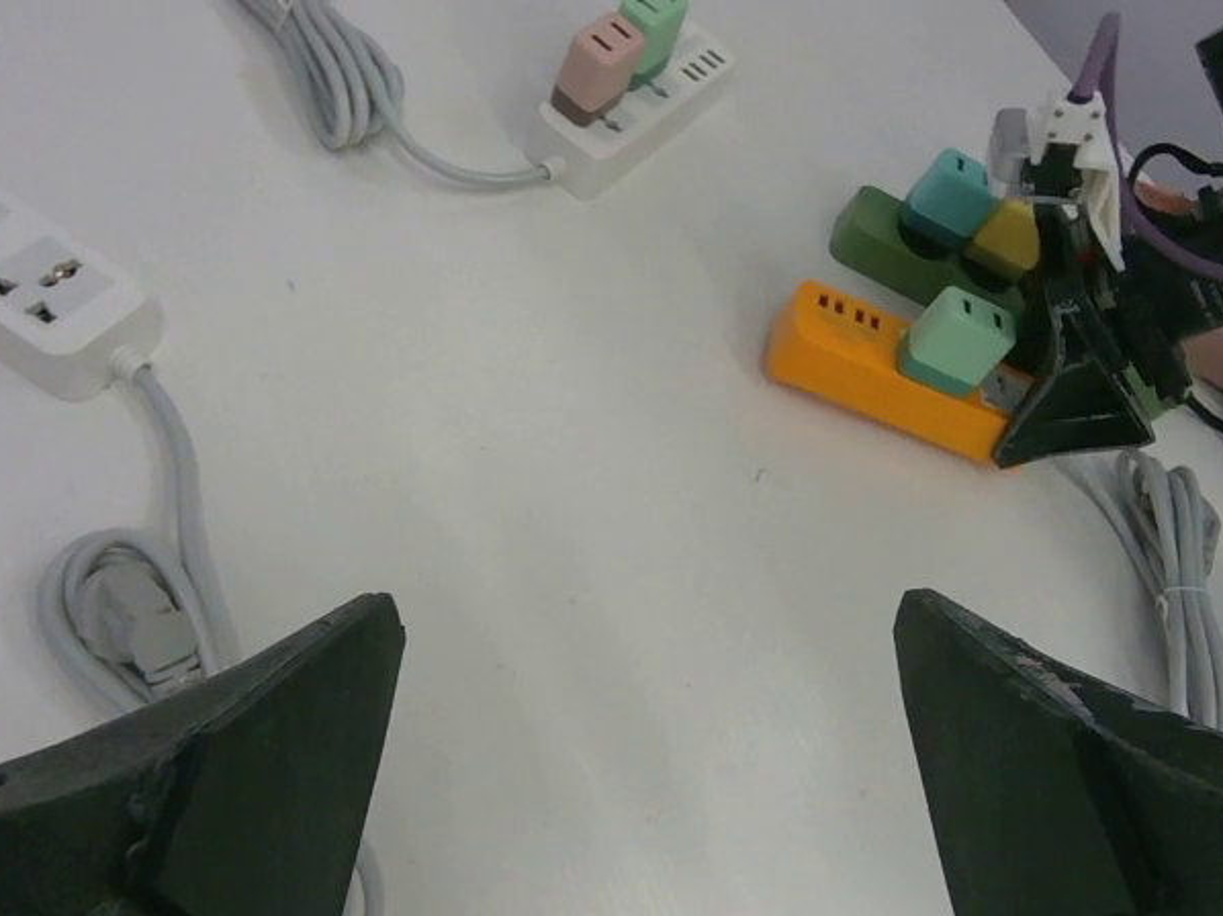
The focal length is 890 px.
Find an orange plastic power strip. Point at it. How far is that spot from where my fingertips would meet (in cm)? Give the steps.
Where the fingertips would meet: pixel (646, 604), depth ≈ 14.9 cm
Orange plastic power strip: pixel (833, 336), depth ≈ 45.2 cm
Ahead = object depth - fingertip depth = 45.2 - 14.9 = 30.3 cm
Right of the fingertips ≈ 9.1 cm
Down from the fingertips ≈ -9.9 cm
Straight-line distance = sqrt(ahead^2 + right^2 + down^2) = sqrt(30.3^2 + 9.1^2 + (-9.9)^2) = 33.1 cm
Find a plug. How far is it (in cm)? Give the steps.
Position in the image: (592, 82)
Edges: (567, 57), (629, 84)
Span in pixels = sqrt((629 - 567)^2 + (84 - 57)^2) = 68 px
Physical span ≈ 3.5 cm
Distance from the camera = focal length * physical span / span in pixels = 890 * 3.5 / 68 = 45.8 cm
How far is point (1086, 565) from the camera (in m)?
0.500
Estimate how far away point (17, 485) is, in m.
0.331
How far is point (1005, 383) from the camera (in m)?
0.479
